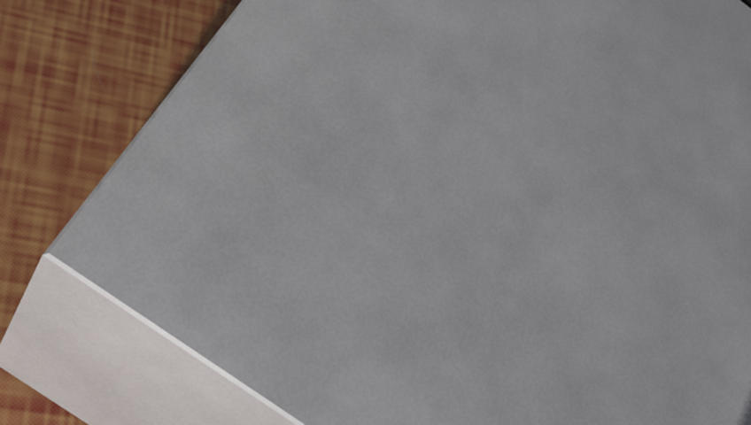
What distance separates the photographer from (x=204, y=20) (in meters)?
0.37

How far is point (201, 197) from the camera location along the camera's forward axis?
258 millimetres

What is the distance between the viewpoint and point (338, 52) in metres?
0.29

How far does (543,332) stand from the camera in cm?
28.2

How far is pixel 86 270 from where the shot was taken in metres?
0.24

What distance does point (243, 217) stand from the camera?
0.855 feet

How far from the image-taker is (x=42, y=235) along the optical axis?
1.056 ft

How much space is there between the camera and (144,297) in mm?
243

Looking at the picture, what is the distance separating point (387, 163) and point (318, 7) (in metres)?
0.04

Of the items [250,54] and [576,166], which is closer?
[250,54]

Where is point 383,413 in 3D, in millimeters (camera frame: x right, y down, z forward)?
(2, 44, 256)

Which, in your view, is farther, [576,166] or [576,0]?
[576,0]

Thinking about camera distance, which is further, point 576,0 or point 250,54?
point 576,0

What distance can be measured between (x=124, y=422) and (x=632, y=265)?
0.14 meters

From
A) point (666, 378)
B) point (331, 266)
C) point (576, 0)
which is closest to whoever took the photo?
point (331, 266)

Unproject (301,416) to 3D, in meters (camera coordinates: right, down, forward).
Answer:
(-0.016, 0.044, 0.247)

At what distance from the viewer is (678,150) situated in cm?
32.7

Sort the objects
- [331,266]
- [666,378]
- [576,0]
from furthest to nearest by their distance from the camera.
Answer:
1. [576,0]
2. [666,378]
3. [331,266]

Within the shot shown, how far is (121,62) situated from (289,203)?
0.373 ft

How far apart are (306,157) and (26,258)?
94 millimetres

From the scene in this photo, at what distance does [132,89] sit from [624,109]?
0.483 feet

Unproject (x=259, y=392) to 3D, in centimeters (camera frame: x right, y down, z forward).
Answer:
(-2.5, 3.8, 24.5)

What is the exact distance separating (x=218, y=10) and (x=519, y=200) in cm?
13.6
